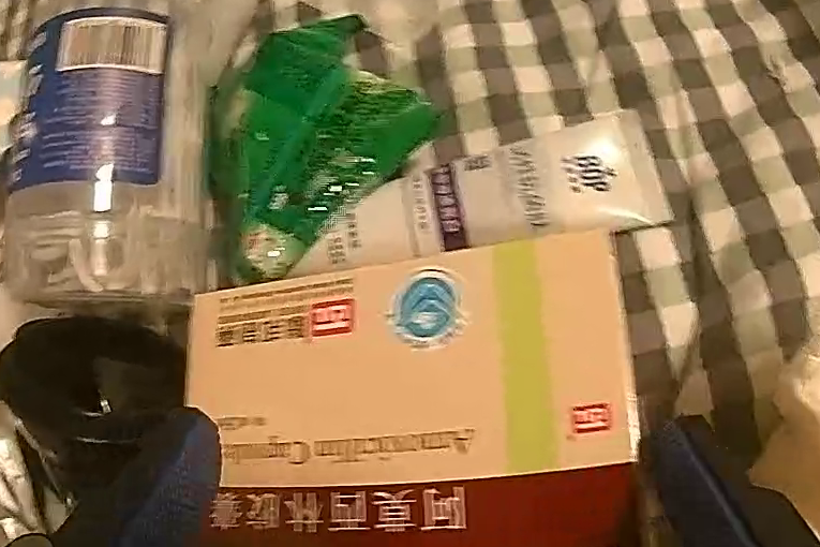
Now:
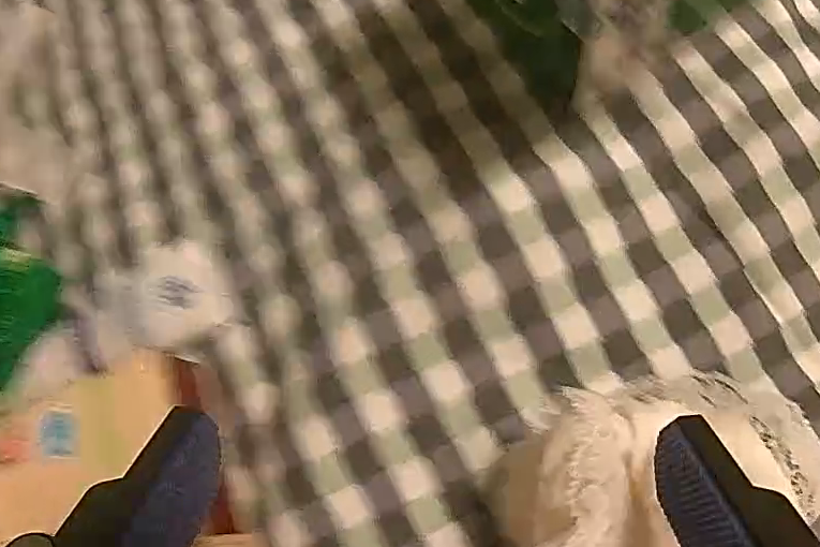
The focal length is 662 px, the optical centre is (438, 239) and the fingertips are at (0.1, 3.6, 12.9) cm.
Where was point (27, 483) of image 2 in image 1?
[361, 366]
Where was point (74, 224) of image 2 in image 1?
[428, 73]
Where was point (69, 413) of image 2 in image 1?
[456, 284]
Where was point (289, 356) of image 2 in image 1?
[746, 277]
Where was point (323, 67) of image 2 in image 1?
out of view
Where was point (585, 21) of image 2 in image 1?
out of view
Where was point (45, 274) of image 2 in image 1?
[420, 107]
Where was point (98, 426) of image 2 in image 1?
[503, 311]
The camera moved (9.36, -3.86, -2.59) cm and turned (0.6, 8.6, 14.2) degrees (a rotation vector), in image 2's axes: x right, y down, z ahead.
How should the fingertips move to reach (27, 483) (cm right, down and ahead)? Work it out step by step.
Match in image 1: (361, 366)
Lens distortion: too large to triangulate
Depth by eye ≈ 16.4 cm
Right of the camera ≈ -12.6 cm
Down from the camera ≈ 7.4 cm
Offset = (right, down, depth) - fingertips = (-12.6, 7.4, 16.4) - (0.1, 3.6, 12.9) = (-12.7, 3.8, 3.5) cm
Is that point where the fingertips would close? no
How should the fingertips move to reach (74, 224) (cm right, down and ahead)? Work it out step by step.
Match in image 1: (428, 73)
Lens distortion: too large to triangulate
Depth by eye ≈ 22.4 cm
Right of the camera ≈ -13.8 cm
Down from the camera ≈ -0.6 cm
Offset = (right, down, depth) - fingertips = (-13.8, -0.6, 22.4) - (0.1, 3.6, 12.9) = (-13.9, -4.2, 9.5) cm
Is that point where the fingertips would close? no
